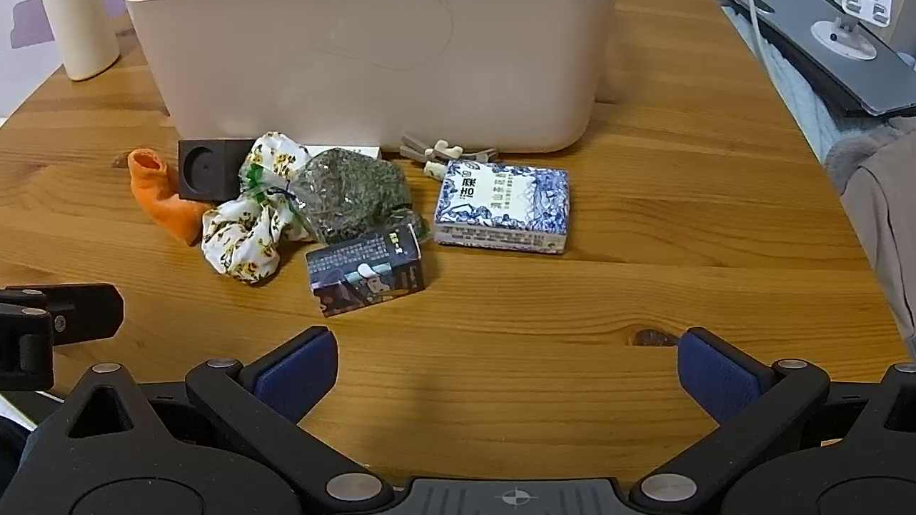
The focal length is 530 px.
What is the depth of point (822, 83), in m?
0.529
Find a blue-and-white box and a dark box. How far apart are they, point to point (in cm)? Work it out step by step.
Blue-and-white box: pixel (488, 205), depth ≈ 25.4 cm
Dark box: pixel (369, 269), depth ≈ 22.2 cm
Gap in the image plane ≈ 5.7 cm
Depth gap = 25.4 − 22.2 = 3.2 cm
Straight-line distance = √(gap in the image plane² + depth gap²) = √(5.7² + 3.2²) = 6.5 cm
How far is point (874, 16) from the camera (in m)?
0.491
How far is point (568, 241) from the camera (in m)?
0.269
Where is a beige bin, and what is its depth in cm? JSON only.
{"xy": [456, 18], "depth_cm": 23.7}
